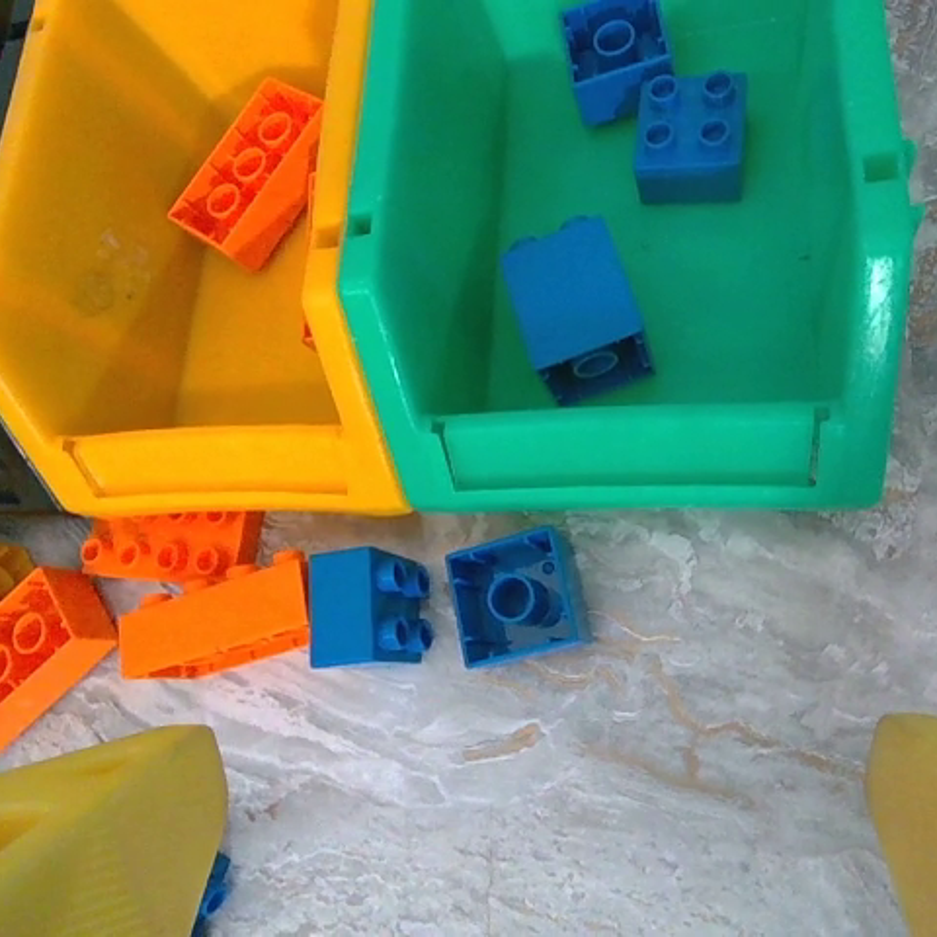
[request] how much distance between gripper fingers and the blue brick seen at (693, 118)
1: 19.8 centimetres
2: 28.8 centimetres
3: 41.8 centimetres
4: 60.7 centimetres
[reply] 1: 19.8 centimetres
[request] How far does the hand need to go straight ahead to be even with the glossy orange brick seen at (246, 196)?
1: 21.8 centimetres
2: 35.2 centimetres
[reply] 1: 21.8 centimetres
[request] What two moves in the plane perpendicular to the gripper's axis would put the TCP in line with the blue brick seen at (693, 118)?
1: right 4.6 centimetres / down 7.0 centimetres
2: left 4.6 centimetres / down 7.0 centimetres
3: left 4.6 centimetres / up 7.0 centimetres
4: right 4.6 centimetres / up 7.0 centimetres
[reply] 4: right 4.6 centimetres / up 7.0 centimetres
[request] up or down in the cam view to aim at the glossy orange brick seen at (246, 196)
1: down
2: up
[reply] 2: up
